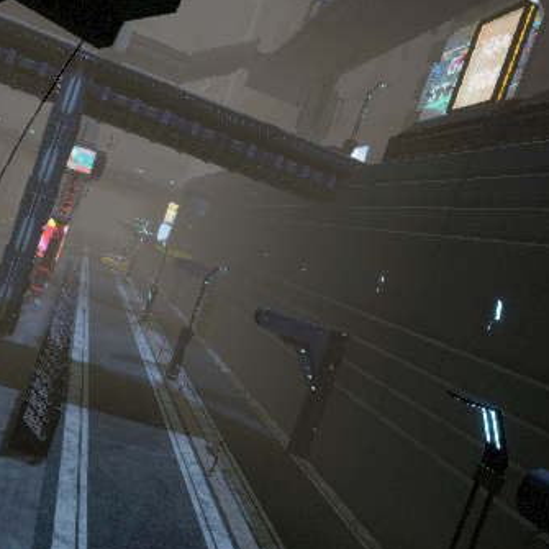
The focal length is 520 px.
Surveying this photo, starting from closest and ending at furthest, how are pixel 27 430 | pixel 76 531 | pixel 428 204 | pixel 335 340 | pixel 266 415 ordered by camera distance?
pixel 76 531 < pixel 27 430 < pixel 428 204 < pixel 335 340 < pixel 266 415

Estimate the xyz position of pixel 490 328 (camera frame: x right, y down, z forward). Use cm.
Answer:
(547, 137, 1507)

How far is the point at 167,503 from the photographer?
13.0m

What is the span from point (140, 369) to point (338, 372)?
8.96m

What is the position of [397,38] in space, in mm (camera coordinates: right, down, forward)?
(7710, -15506, 35839)

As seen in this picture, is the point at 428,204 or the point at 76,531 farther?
the point at 428,204

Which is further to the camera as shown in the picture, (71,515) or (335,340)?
(335,340)

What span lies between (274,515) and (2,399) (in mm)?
8538

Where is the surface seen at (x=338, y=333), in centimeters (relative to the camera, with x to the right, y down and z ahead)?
(218, 213, 2019)

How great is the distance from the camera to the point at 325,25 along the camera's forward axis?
37320 millimetres

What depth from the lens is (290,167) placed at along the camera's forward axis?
78.0 ft

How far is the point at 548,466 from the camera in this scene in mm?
12306

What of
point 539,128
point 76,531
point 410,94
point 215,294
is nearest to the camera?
point 76,531

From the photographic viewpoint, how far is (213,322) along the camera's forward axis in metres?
36.9

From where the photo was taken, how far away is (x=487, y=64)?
119 feet

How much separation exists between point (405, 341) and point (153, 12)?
15.2 meters

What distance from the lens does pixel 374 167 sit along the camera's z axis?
2286 centimetres

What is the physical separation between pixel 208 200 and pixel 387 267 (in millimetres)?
29887

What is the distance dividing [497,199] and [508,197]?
1.28 feet

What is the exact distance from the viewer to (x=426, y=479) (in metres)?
15.0

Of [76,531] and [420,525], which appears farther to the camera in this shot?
[420,525]

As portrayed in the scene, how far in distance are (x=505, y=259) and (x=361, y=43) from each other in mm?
27722

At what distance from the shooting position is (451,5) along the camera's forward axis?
30.6 m
